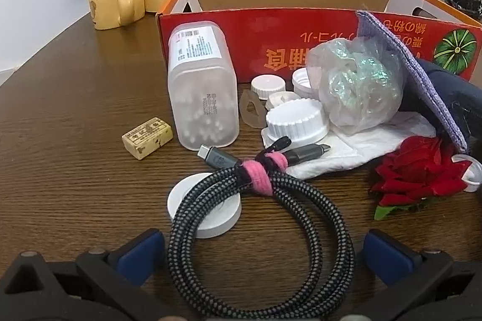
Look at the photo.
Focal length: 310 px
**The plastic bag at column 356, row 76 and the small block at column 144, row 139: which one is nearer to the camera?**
plastic bag

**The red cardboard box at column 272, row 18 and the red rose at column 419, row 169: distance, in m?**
0.164

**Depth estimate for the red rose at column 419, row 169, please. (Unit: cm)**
15.3

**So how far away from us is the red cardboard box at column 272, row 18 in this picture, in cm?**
23.7

